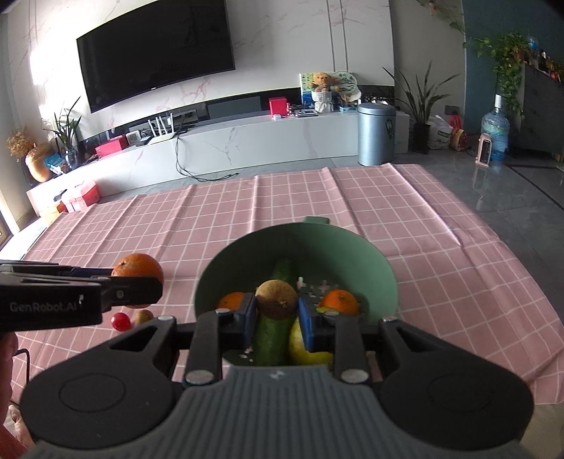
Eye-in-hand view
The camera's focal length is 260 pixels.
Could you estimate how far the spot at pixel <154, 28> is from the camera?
1.24 meters.
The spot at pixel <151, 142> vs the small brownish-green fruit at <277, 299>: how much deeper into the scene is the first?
1.53 meters.
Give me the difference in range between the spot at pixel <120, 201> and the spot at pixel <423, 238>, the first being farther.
0.27 meters.
